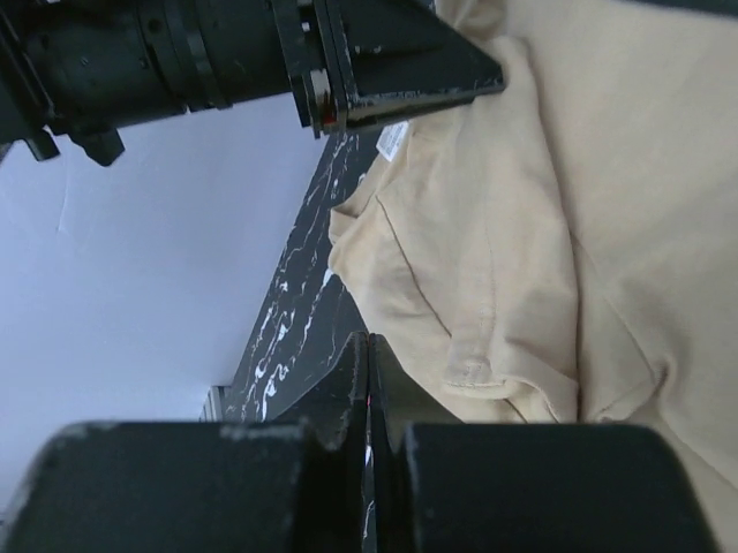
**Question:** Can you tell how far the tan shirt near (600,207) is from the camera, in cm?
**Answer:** 19 cm

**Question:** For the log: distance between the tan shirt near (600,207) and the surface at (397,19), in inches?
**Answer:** 5 in

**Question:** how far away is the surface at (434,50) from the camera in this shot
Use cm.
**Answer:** 21 cm

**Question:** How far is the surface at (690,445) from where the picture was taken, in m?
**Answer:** 0.15 m

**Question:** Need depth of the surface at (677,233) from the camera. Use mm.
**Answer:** 165 mm

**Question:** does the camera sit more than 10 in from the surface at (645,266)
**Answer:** nope

